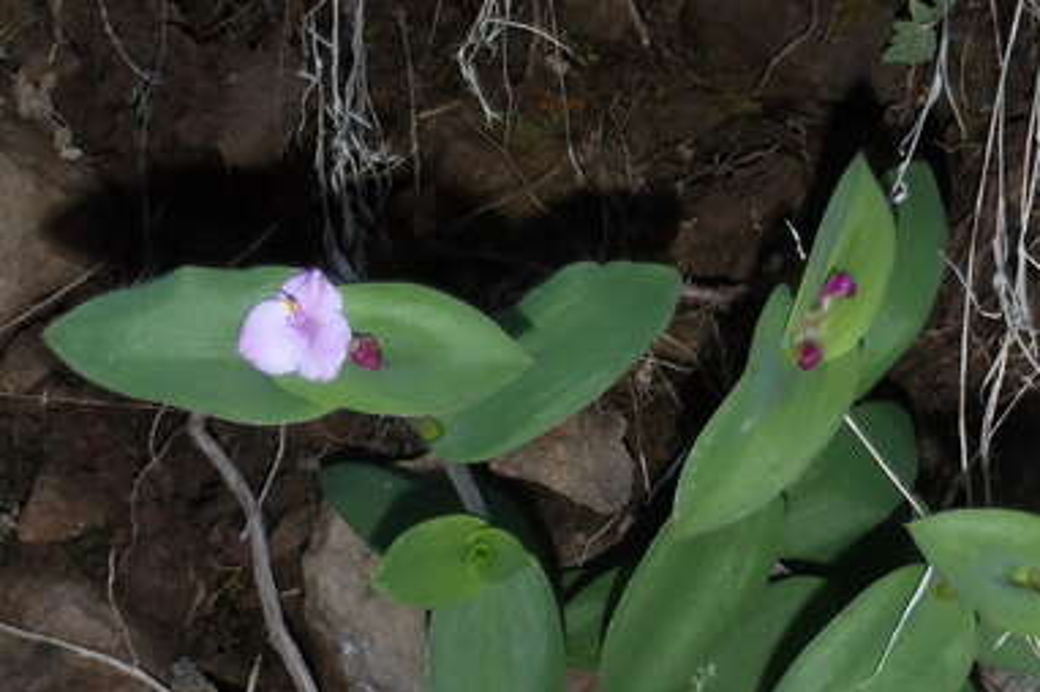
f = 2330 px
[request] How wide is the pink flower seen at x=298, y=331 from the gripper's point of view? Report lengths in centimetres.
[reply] 2.0 centimetres
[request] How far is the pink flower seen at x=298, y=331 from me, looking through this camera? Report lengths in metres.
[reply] 0.425 metres
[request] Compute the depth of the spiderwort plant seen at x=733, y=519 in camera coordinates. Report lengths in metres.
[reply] 0.440 metres
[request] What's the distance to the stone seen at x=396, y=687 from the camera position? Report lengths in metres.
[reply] 0.558 metres
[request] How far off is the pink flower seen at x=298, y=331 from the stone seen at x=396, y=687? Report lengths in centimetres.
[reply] 15.4 centimetres
